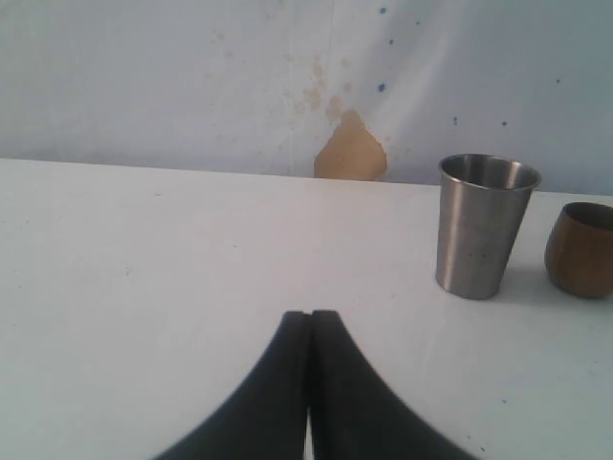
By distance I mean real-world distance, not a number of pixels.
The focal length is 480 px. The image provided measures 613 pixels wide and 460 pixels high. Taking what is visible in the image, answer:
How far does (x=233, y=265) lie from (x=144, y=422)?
0.210 metres

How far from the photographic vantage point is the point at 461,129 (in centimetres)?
75.5

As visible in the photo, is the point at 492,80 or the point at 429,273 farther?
the point at 492,80

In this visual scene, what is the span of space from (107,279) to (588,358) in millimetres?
447

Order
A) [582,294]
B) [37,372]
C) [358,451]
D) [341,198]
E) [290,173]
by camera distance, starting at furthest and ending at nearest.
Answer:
[290,173] → [341,198] → [582,294] → [37,372] → [358,451]

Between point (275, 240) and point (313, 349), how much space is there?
48.5cm

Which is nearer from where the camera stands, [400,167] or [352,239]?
[352,239]

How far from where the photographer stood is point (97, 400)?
0.356m

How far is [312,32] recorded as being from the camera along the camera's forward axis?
70.5 centimetres

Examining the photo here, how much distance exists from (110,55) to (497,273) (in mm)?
646

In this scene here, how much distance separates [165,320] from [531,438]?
30.2cm

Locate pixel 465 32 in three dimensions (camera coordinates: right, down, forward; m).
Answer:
(0.227, -0.282, 0.685)

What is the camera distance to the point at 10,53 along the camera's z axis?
2.513 feet

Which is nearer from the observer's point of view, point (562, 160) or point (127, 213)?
point (127, 213)

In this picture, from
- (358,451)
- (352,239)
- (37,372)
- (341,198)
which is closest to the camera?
(358,451)

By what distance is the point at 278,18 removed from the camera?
0.700 meters

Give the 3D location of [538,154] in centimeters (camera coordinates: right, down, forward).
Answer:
(36.3, -11.9, 76.2)

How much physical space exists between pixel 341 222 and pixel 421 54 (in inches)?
11.23

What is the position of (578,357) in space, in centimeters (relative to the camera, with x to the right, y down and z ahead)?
(22.5, 10.5, 41.3)

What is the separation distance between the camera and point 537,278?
0.524 m

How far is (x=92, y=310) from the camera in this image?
449mm

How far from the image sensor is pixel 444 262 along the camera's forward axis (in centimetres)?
48.7

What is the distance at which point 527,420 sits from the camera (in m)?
0.352
